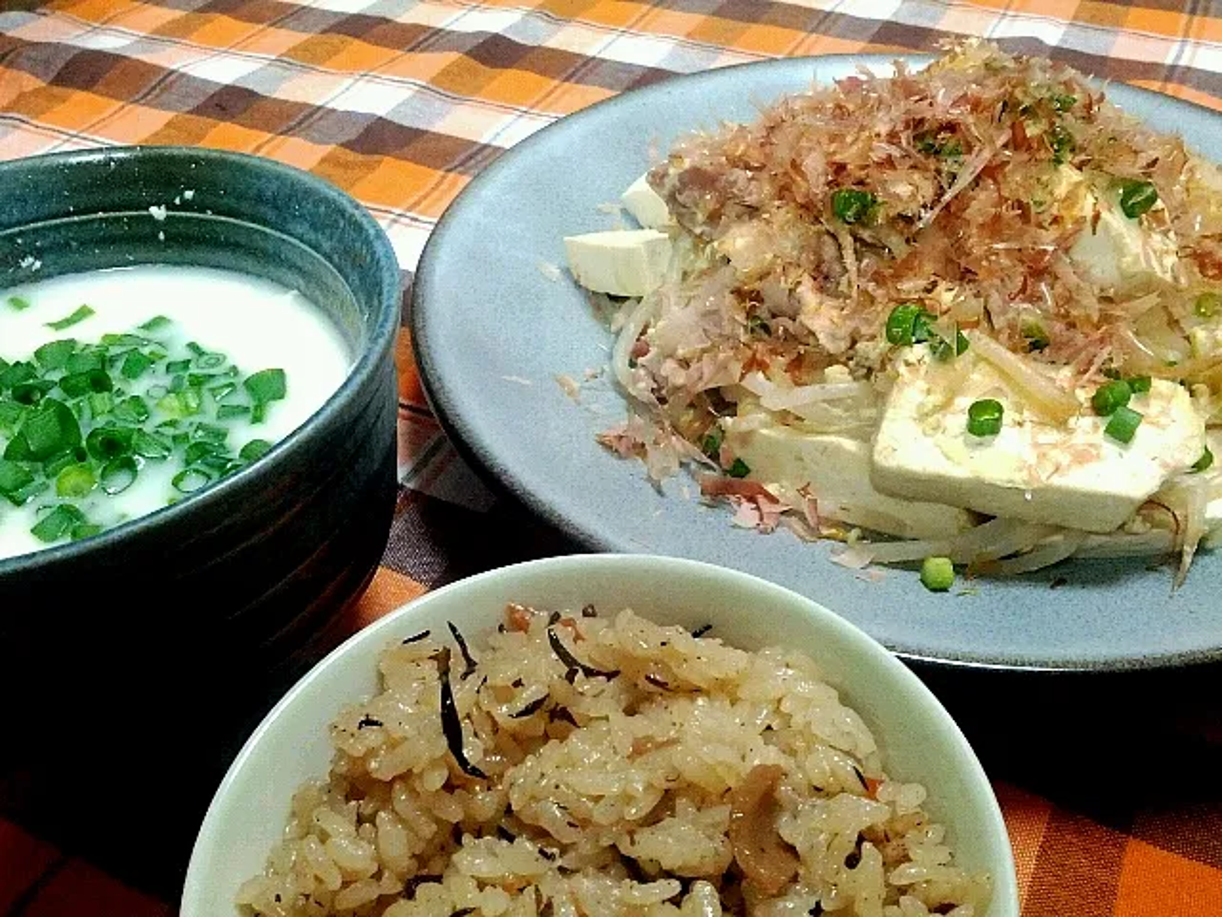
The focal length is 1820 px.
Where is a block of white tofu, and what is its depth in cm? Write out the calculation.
Location: (1024, 449)
Edges: (879, 434), (1200, 457)
Size in pixels = √((1200 − 879)² + (457 − 434)²) = 322 px
True size ≈ 5.8 cm
Depth = focal length × true size / size in pixels = 1820 × 5.8 / 322 = 32.8 cm
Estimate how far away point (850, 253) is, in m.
0.368
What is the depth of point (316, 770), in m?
0.251
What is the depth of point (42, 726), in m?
0.258
